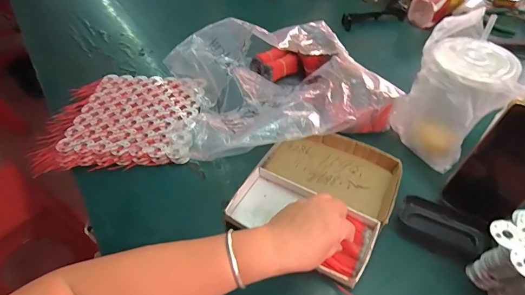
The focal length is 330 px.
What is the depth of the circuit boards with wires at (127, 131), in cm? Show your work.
Edge pixels: (33, 173), (204, 84)
True size: about 34.8 cm
Size in pixels = sqrt((204 - 33)^2 + (173 - 84)^2) = 193 px
Distance = focal length * true size / size in pixels = 330 * 34.8 / 193 = 59.5 cm
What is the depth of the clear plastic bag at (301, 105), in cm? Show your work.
Edge pixels: (192, 135), (403, 92)
True size: about 38.6 cm
Size in pixels = sqrt((403 - 192)^2 + (135 - 92)^2) = 215 px
Distance = focal length * true size / size in pixels = 330 * 38.6 / 215 = 59.2 cm
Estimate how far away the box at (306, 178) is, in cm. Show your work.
Edge pixels: (236, 190), (371, 256)
True size: about 21.6 cm
Size in pixels = sqrt((371 - 236)^2 + (256 - 190)^2) = 150 px
Distance = focal length * true size / size in pixels = 330 * 21.6 / 150 = 47.5 cm
